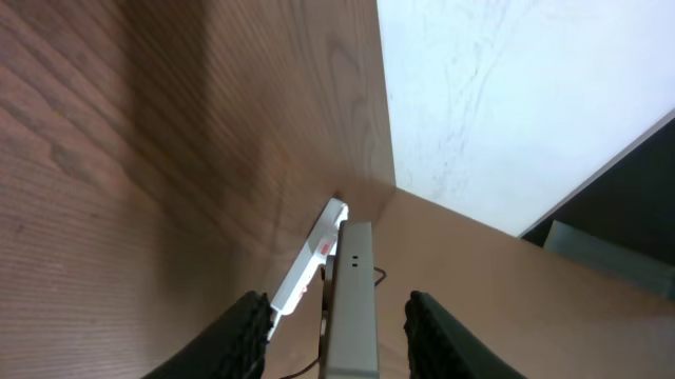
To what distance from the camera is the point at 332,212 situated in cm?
58.0

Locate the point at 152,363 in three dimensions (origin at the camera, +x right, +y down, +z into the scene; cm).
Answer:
(-18.8, 17.4, 33.9)

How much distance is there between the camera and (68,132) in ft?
0.61

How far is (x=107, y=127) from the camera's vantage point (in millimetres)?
204

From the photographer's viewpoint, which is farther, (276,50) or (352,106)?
(352,106)

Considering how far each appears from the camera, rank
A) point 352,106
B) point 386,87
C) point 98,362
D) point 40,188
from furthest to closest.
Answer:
point 386,87
point 352,106
point 98,362
point 40,188

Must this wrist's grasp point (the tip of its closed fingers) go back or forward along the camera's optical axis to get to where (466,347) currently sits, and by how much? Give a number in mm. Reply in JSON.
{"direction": "back", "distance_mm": 30}

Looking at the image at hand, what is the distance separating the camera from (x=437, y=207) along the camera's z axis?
978mm

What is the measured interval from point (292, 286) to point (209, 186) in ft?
0.95

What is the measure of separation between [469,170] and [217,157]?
0.56 metres

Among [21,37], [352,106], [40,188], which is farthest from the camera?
[352,106]

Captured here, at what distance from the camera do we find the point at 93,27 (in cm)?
17.6

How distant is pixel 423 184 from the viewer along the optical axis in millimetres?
919

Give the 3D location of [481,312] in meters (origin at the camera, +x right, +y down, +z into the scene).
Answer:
(0.347, 0.302, 0.839)

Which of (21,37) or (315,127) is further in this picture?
(315,127)

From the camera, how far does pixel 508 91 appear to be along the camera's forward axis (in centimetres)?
46.6

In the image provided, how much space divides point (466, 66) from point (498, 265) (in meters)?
0.59

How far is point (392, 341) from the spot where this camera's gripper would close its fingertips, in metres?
0.85

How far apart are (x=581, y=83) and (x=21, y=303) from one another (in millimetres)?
548

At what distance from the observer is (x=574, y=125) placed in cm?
46.2

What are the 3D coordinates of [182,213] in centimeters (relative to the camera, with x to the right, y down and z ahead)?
(-13.4, 2.0, 29.0)

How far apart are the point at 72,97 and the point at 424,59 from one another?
1.425 feet

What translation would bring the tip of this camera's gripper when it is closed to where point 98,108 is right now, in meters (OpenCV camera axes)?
(-0.138, -0.080, 0.100)

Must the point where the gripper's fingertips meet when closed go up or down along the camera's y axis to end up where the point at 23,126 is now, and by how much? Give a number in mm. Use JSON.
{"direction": "up", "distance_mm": 65}

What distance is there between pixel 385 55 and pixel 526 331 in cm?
71.2

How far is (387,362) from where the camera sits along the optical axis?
846 mm

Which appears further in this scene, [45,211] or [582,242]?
[582,242]
